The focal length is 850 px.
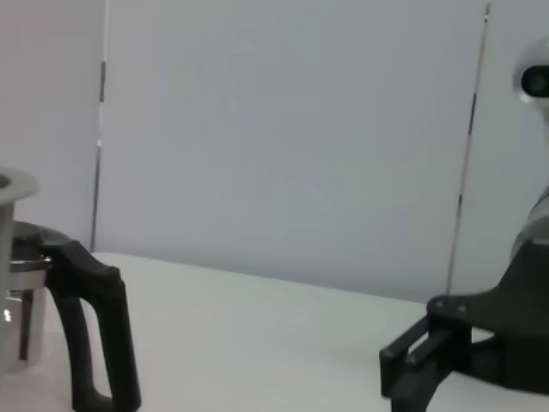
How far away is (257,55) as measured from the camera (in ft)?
2.83

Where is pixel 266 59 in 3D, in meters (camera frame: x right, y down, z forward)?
(-0.009, -0.148, 0.860)

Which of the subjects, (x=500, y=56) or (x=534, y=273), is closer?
(x=534, y=273)

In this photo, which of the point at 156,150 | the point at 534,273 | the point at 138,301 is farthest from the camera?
the point at 156,150

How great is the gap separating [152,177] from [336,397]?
15.44 inches

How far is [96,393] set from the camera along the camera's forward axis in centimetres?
52.7

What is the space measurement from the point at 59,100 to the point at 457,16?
0.41 metres

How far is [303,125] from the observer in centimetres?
86.3

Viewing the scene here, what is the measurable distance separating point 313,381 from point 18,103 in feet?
1.44

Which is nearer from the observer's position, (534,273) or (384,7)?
(534,273)

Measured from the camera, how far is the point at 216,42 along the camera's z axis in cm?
87.2

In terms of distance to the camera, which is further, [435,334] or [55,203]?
[55,203]

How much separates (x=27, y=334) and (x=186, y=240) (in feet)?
1.30

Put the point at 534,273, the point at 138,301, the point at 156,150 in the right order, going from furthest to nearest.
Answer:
the point at 156,150
the point at 138,301
the point at 534,273

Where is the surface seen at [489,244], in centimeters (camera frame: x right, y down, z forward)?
(21.1, 3.8, 83.3)

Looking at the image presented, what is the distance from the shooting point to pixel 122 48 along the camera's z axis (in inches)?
35.58

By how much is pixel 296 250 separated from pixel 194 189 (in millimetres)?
128

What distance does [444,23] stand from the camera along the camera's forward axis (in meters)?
0.80

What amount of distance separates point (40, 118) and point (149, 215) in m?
0.15

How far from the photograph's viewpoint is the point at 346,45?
833 millimetres

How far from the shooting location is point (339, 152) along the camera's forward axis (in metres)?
0.86

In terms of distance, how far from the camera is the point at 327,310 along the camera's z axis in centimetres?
80.3

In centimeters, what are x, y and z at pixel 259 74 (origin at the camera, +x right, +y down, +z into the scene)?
(-1.6, -13.4, 86.6)
